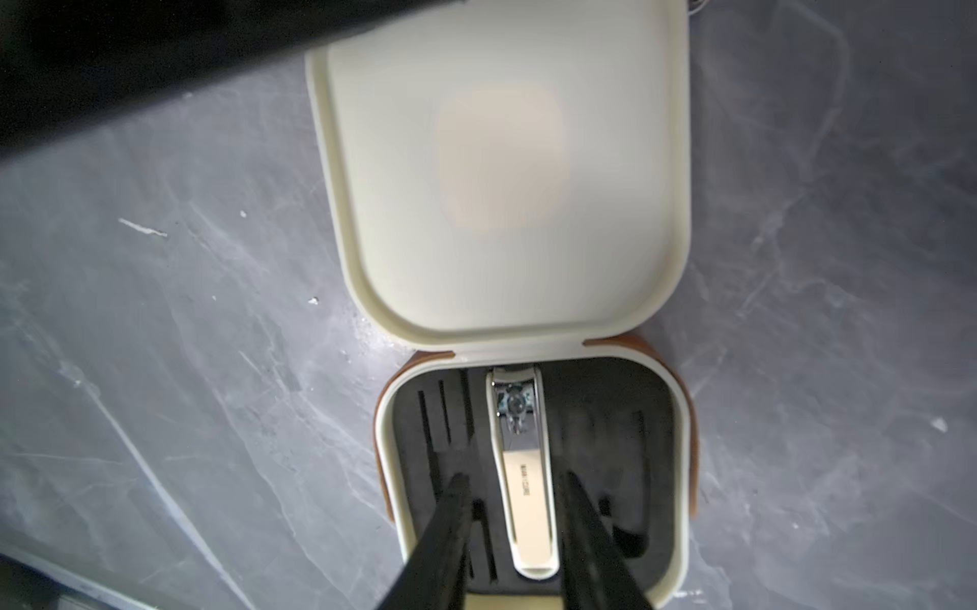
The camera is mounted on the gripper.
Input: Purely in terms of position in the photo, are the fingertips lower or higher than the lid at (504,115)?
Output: lower
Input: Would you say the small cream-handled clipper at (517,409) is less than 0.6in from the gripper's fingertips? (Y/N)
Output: N
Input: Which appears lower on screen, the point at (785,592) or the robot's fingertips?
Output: the point at (785,592)
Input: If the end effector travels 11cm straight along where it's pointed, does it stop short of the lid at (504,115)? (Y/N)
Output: N
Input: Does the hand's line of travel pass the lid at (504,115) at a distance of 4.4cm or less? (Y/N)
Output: N
